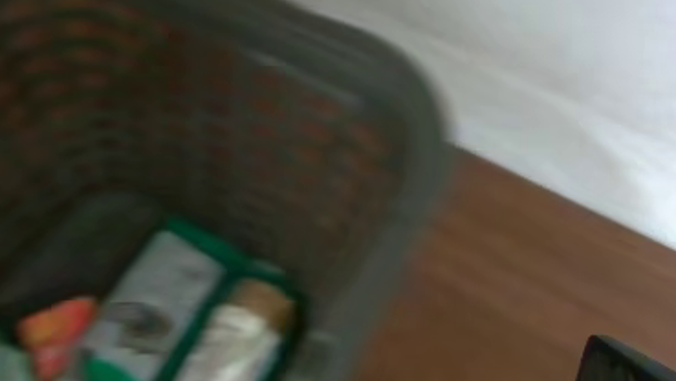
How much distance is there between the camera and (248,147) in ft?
1.275

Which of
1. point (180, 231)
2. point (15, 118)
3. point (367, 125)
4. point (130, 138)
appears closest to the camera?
point (367, 125)

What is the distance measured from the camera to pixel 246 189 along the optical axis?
42.5 centimetres

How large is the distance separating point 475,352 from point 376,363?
87mm

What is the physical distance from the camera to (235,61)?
1.089ft

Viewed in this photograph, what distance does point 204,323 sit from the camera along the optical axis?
0.444 m

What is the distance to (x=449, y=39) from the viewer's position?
557mm

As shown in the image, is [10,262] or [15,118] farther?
[10,262]

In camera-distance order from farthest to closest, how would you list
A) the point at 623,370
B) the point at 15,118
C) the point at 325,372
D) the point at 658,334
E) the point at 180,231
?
the point at 658,334 → the point at 180,231 → the point at 15,118 → the point at 325,372 → the point at 623,370

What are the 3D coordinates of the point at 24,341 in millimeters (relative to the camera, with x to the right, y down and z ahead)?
(-229, 111, 421)

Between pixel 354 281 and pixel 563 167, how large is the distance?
1.403 ft

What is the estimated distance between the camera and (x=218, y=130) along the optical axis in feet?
1.291

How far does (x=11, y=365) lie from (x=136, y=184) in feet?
0.571

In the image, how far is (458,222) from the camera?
595 millimetres

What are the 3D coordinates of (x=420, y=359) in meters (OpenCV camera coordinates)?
(0.068, 0.143, 0.517)

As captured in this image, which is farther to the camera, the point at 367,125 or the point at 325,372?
the point at 367,125

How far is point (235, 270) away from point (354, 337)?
0.262m

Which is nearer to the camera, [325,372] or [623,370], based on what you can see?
[623,370]

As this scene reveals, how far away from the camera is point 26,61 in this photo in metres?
0.366

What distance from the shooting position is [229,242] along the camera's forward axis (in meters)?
0.485

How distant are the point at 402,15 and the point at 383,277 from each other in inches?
14.88

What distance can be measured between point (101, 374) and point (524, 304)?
1.199 feet

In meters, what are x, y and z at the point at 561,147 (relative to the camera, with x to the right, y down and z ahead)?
(0.213, -0.042, 0.588)
